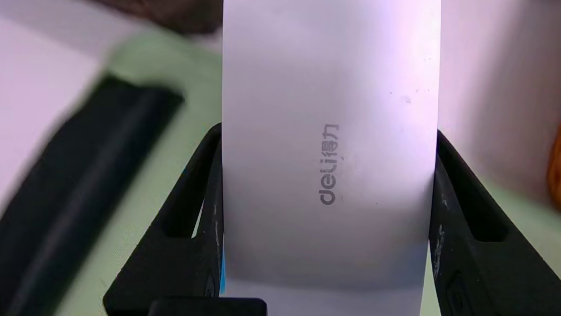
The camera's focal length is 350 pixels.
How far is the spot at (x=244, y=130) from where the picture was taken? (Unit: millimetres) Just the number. 104
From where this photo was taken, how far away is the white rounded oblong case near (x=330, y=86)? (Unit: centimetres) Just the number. 10
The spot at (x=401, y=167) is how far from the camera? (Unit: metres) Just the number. 0.10
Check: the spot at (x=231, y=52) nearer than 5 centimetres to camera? No.
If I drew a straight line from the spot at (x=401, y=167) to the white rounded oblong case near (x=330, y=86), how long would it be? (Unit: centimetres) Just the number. 3
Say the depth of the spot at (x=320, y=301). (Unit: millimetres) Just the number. 110
